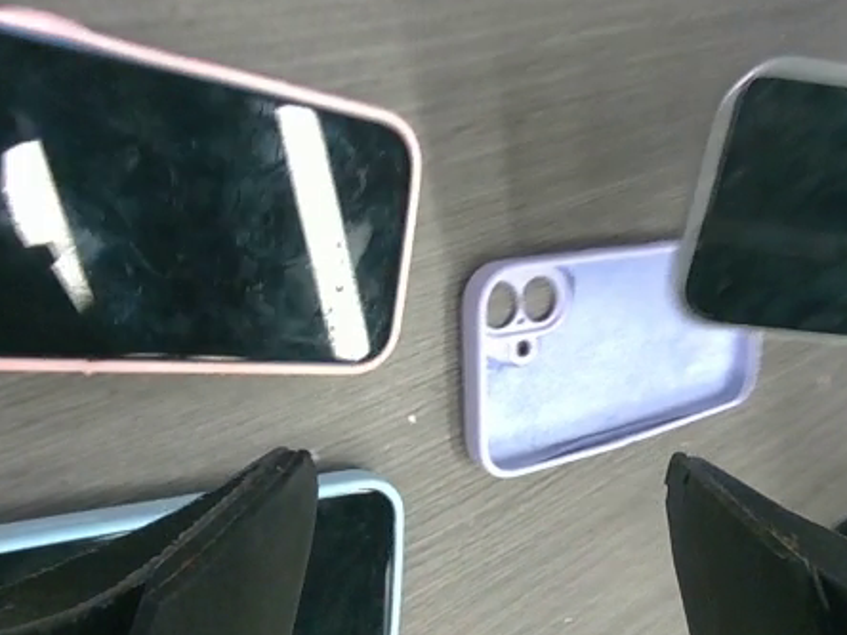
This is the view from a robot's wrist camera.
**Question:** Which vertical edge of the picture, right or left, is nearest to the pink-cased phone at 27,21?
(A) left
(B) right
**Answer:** A

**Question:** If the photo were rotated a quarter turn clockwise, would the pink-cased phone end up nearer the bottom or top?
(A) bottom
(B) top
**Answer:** B

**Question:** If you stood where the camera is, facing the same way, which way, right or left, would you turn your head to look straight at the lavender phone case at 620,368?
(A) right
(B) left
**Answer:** A

